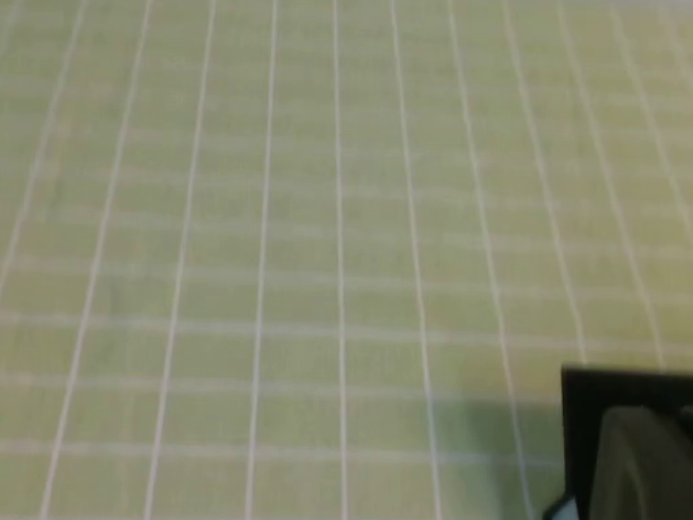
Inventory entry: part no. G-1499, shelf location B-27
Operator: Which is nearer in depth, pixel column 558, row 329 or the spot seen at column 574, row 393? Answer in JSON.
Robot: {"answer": "spot seen at column 574, row 393"}
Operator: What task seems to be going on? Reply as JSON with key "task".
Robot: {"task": "unclear"}
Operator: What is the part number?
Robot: The part number is G-1499.
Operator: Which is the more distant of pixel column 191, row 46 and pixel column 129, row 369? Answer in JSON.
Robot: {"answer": "pixel column 191, row 46"}
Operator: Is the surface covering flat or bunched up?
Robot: Lying flat
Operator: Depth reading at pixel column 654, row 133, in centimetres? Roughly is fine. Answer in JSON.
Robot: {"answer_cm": 63}
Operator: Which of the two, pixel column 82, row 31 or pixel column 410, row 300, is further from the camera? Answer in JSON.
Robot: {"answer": "pixel column 82, row 31"}
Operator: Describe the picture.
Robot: A blurry close view of a pale green surface with a grid of white lines, with a black object and a dark grey shape in the lower right corner.
